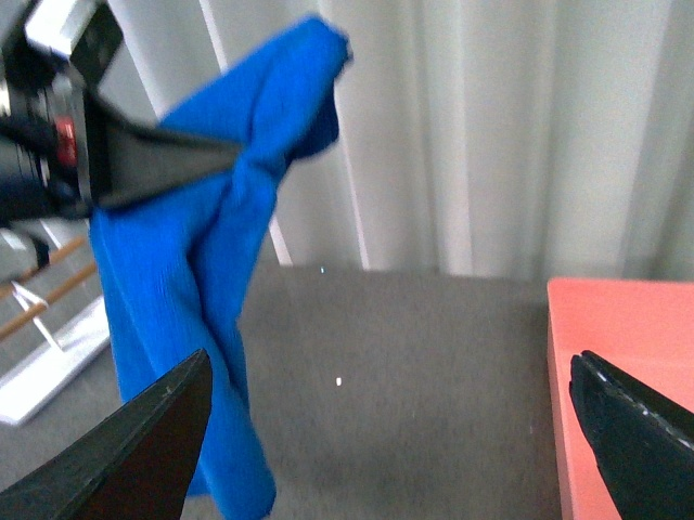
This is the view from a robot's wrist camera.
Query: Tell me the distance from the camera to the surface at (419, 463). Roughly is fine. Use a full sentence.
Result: From the viewpoint of this photo, the surface at (419, 463) is 42 centimeters away.
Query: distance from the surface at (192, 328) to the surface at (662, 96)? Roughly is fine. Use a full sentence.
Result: The distance of the surface at (192, 328) from the surface at (662, 96) is about 53 centimeters.
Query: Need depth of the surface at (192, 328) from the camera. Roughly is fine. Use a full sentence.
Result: The surface at (192, 328) lies at roughly 20 centimeters from the camera.
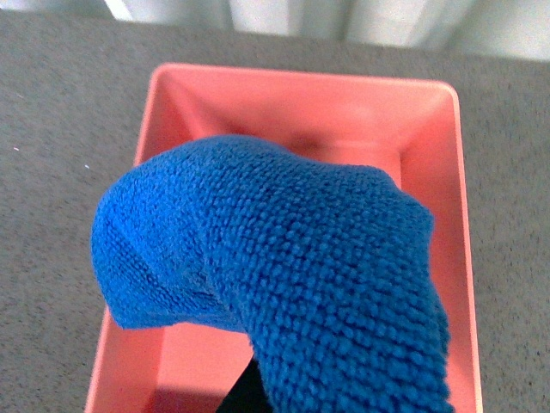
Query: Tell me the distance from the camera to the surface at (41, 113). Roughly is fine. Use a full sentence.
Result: From the viewpoint of this photo, the surface at (41, 113) is 38 centimeters away.
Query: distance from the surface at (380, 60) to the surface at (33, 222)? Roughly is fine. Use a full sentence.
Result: The distance of the surface at (380, 60) from the surface at (33, 222) is about 42 centimeters.
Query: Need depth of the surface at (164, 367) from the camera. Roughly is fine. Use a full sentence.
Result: The surface at (164, 367) lies at roughly 31 centimeters from the camera.
